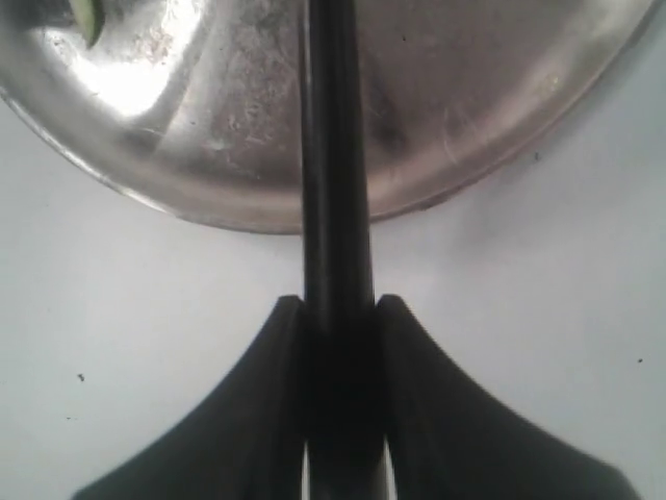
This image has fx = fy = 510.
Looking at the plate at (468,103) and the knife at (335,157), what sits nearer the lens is the knife.
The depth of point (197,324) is 20.6 centimetres.
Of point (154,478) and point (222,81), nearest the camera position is point (154,478).
